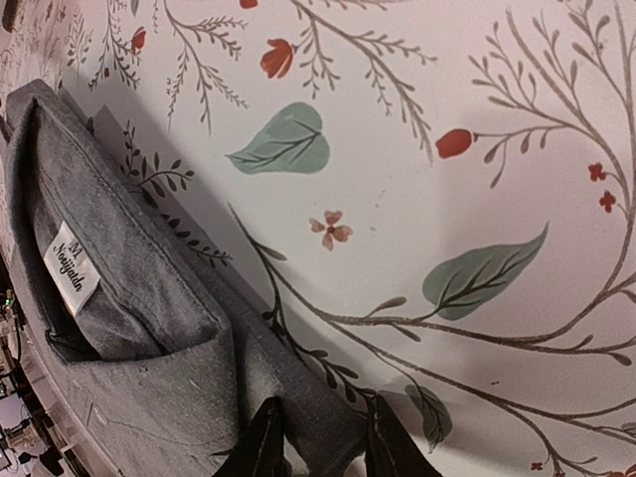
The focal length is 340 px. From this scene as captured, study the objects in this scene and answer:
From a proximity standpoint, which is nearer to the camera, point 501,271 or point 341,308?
point 501,271

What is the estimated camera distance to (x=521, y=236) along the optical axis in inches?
2.57

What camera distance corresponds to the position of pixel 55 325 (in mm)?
120

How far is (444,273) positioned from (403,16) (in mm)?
62

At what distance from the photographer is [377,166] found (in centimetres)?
7.8

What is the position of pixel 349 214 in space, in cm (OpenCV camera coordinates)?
(0.7, -0.6, 8.4)

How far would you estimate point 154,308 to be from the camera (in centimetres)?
9.6

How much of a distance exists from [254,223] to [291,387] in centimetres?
4.9

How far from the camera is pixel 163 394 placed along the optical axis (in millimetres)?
93

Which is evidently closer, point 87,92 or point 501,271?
point 501,271

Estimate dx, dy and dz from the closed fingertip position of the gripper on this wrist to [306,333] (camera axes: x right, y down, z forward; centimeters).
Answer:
(-0.5, -2.3, 0.6)

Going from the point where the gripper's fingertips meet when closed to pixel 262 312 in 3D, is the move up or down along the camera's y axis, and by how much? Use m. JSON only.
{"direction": "up", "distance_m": 0.028}

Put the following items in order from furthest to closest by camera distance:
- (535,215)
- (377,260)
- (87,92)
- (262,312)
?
1. (87,92)
2. (262,312)
3. (377,260)
4. (535,215)

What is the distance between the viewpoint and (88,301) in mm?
101

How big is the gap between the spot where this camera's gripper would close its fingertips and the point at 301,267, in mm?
44

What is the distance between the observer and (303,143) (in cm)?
8.6

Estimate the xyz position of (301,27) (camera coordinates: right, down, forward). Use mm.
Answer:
(-5, -56, 79)

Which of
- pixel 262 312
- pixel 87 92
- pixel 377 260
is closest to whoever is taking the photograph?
pixel 377 260

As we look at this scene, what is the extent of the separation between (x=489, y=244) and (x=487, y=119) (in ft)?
0.090

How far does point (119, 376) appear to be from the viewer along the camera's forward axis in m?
0.096

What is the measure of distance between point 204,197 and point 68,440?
84.0cm

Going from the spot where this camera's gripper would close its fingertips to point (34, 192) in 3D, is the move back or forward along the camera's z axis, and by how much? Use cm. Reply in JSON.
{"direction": "forward", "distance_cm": 2.0}

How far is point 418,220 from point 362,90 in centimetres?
3.3

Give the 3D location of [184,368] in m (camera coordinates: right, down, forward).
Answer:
(-0.039, 0.038, 0.087)

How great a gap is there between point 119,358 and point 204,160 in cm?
7.7

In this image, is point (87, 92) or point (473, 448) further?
point (87, 92)

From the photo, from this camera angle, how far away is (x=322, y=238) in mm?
90
